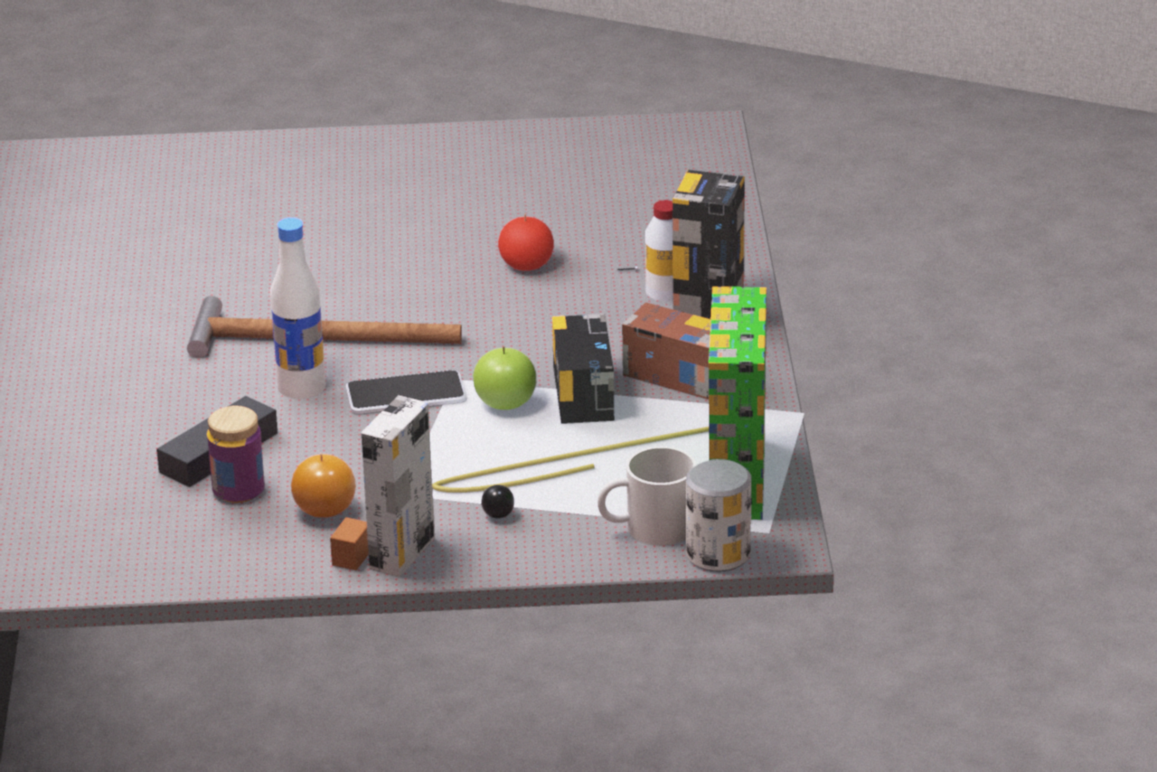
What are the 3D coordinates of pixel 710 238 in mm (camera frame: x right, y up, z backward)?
(165, 184, -4379)

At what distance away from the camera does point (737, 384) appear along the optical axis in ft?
13.145

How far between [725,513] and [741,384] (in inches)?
5.92

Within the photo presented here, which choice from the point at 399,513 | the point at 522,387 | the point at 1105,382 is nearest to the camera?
the point at 399,513

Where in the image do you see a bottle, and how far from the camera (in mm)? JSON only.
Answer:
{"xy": [660, 252], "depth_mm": 4496}

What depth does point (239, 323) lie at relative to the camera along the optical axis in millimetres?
4461

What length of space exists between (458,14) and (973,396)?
1.622m

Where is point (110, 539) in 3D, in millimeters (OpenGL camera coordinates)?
(-545, -178, -4097)

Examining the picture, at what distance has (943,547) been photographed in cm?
514.8

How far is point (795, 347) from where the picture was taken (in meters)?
5.630

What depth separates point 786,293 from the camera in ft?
18.949

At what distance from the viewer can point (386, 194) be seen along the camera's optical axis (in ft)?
15.709

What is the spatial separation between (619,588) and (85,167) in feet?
4.097

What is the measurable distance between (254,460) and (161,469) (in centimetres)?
14.1

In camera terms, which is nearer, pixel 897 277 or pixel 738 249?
pixel 738 249

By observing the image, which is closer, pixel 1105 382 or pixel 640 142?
pixel 640 142

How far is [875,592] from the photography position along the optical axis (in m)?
5.055

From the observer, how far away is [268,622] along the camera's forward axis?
16.475ft
